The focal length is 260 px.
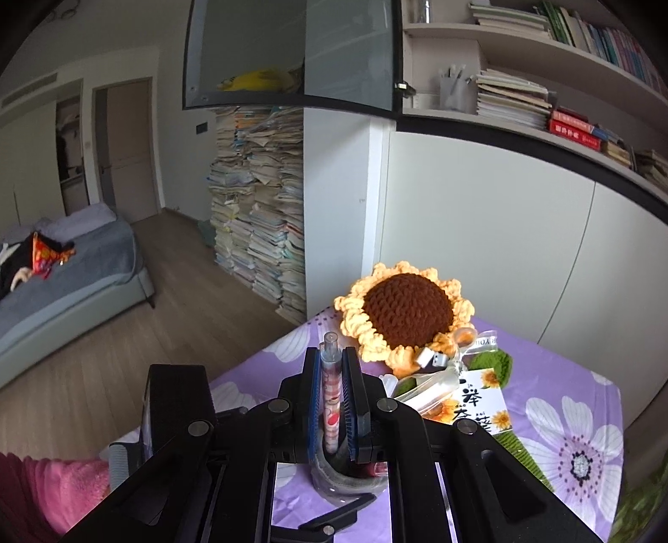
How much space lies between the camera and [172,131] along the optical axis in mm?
2257

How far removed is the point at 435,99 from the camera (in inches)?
21.73

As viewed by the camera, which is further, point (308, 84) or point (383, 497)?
point (308, 84)

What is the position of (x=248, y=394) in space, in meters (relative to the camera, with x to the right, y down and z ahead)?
(-0.104, 0.149, 0.281)

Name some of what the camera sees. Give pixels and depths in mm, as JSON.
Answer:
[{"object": "red-and-white patterned pen", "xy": [331, 399], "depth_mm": 119}, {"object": "card", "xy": [472, 404], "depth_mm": 238}]

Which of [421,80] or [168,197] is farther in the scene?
[168,197]

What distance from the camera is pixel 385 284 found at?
376 millimetres

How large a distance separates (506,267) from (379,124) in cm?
46.7

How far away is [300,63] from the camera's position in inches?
13.84

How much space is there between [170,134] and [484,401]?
3424 mm

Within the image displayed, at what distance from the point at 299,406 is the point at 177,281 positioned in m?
1.688

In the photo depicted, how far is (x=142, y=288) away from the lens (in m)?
1.105

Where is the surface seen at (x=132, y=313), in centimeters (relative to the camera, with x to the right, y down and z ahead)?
(-113.2, 21.9, 113.6)

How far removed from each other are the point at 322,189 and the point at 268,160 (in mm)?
405

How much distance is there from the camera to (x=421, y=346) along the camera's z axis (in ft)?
1.039

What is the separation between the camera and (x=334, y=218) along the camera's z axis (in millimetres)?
746

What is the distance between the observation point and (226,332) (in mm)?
1093

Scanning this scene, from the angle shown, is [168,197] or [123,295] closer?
[123,295]
